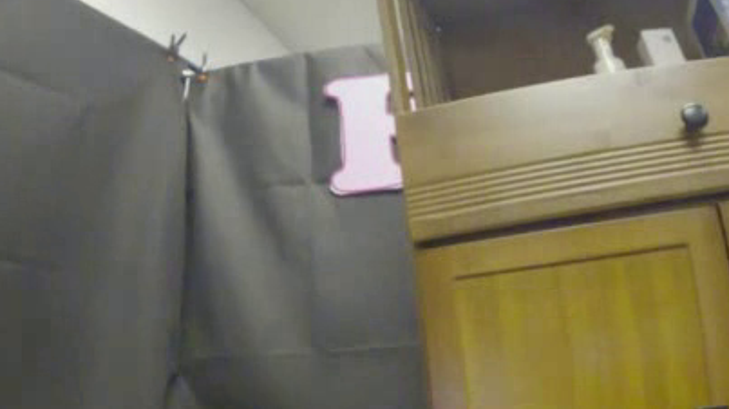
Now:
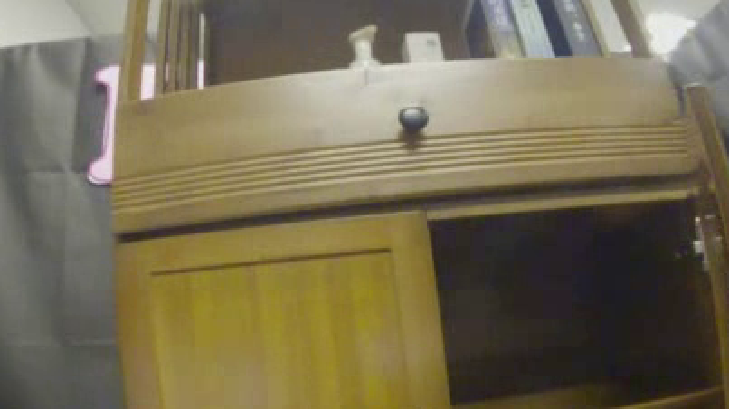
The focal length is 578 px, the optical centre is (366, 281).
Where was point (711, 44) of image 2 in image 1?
out of view
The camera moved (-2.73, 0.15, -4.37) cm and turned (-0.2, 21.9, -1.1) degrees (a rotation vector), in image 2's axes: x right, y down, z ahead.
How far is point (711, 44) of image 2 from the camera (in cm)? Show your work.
Same point in image 1: out of view, so can't triangulate
Depth by eye ~ 127.9 cm
